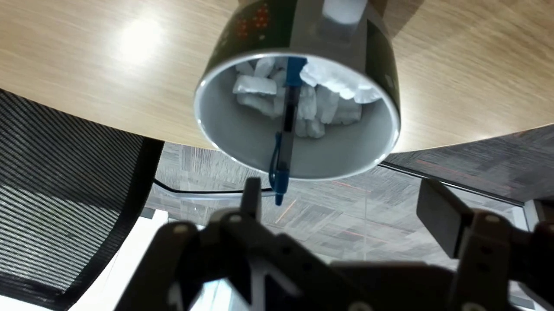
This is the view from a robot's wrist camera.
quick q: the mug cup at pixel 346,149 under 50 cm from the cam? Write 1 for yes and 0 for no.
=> 1
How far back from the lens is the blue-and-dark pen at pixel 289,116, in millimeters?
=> It's about 218 mm away.
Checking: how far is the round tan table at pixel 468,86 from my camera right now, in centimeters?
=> That's 25.2 cm.
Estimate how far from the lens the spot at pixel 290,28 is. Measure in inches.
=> Maybe 5.7 in.
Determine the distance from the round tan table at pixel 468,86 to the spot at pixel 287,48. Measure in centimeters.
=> It's about 18.4 cm.
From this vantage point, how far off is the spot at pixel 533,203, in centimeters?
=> I'd estimate 186.8 cm.
